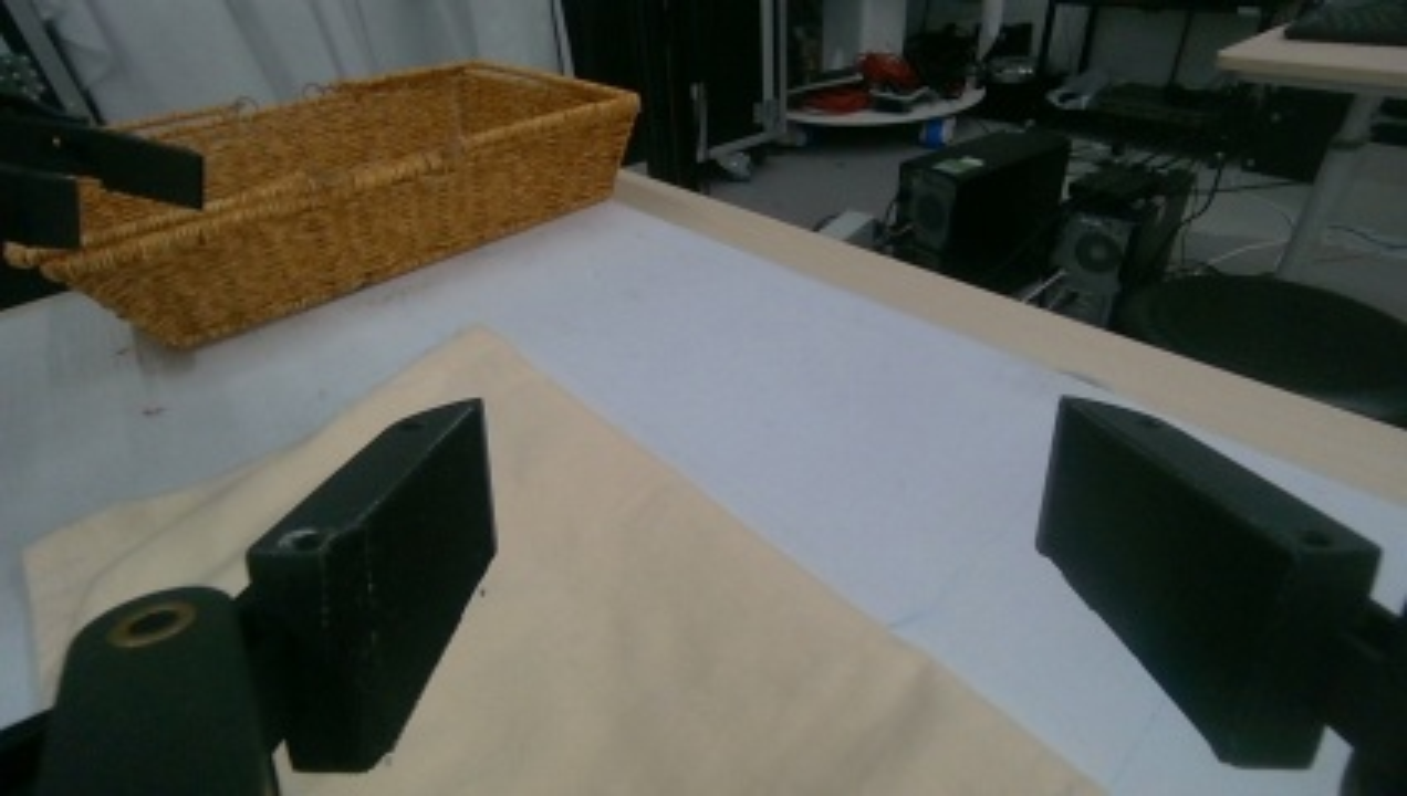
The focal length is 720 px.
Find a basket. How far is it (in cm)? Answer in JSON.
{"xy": [389, 174], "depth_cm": 46.4}
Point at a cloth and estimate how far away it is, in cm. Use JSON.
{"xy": [662, 668], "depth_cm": 24.3}
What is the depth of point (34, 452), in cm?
37.7
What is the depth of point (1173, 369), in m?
0.381
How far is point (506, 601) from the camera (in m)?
0.271
